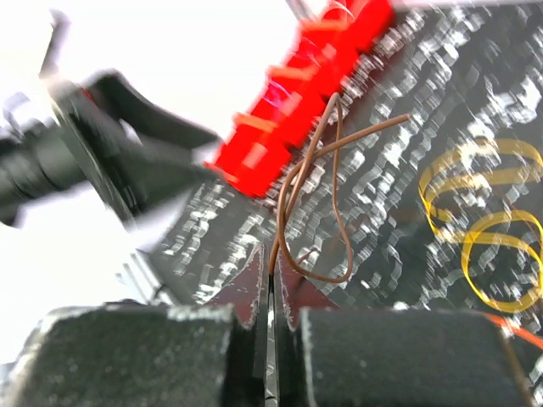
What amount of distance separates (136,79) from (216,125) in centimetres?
21.1

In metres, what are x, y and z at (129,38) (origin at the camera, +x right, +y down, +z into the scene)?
(-0.284, -0.329, 0.643)

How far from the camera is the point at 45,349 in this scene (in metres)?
0.032

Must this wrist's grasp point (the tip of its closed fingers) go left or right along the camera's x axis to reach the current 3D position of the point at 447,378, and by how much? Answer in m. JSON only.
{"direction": "right", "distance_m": 0.018}

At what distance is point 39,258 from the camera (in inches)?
27.37

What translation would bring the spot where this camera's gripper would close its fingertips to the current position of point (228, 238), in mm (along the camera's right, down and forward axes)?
(-87, 41, 492)

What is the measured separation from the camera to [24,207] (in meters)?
0.279

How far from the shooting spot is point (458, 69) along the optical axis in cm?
51.8

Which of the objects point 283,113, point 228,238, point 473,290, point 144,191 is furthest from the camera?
point 228,238

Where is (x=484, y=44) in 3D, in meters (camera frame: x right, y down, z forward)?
(0.326, -0.254, 0.512)

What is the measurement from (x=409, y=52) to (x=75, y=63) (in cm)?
61.2

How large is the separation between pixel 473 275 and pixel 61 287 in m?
0.808

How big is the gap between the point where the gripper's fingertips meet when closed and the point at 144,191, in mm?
153

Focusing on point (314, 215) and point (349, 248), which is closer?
point (349, 248)

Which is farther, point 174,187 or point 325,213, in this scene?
point 325,213

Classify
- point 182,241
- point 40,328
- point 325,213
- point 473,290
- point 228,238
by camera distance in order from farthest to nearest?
1. point 182,241
2. point 228,238
3. point 325,213
4. point 473,290
5. point 40,328

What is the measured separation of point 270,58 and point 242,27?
0.348 ft

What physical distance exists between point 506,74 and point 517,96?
1.81 inches

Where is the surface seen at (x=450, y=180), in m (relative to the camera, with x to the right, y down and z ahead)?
(0.237, -0.036, 0.444)

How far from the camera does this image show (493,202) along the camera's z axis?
401mm

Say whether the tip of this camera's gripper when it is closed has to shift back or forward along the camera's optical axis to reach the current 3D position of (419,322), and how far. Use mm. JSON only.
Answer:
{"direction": "back", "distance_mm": 116}

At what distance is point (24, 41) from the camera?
224 mm

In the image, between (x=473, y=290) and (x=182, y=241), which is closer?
(x=473, y=290)

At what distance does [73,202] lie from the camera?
2.284 ft

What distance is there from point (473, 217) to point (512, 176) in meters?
0.068

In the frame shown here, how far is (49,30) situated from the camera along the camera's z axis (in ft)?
0.742

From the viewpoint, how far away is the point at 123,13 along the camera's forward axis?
0.622 metres
